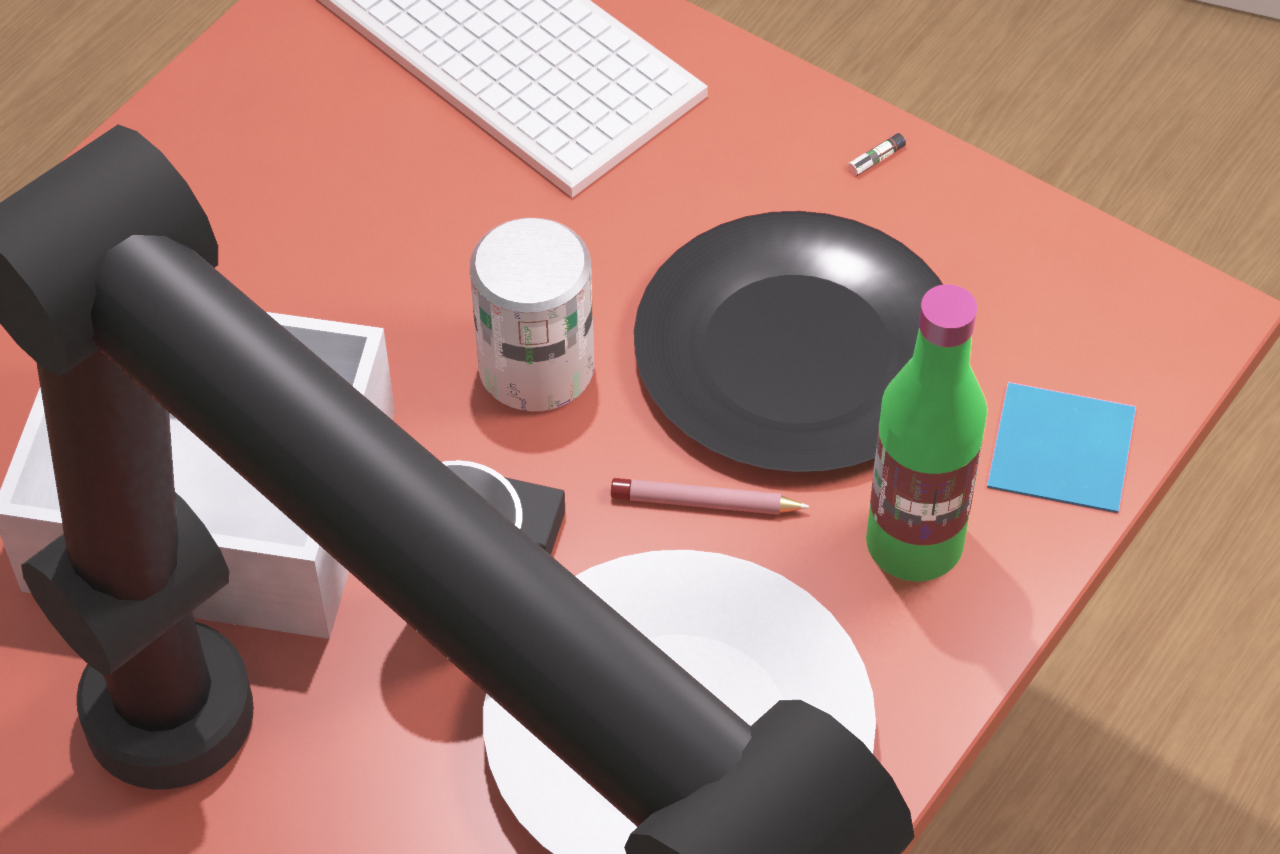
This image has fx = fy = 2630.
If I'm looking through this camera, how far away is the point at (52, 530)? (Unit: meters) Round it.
1.5 m
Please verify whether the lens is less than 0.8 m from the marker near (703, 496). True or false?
False
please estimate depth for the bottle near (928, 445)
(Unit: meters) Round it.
1.5 m
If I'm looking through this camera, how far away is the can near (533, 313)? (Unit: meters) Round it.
1.6 m
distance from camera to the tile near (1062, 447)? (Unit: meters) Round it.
1.6 m
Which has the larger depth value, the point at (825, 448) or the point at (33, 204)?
The point at (825, 448)
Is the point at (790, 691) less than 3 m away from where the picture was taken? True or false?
True
